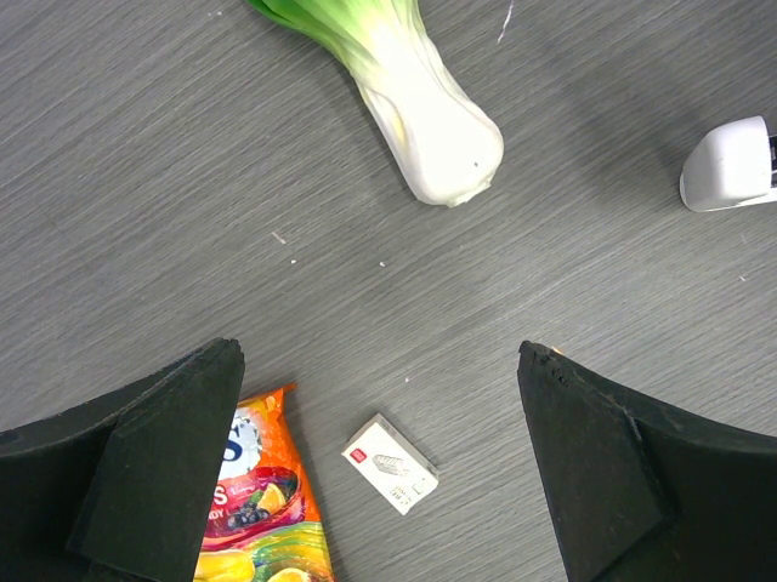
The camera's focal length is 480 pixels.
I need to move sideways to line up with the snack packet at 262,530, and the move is 7.2 centimeters to the left.
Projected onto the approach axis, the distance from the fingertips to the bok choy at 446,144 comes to 12.2 centimeters.
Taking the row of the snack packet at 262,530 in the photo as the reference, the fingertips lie above it.
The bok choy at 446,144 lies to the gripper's right.
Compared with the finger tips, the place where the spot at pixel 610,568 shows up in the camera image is lower.
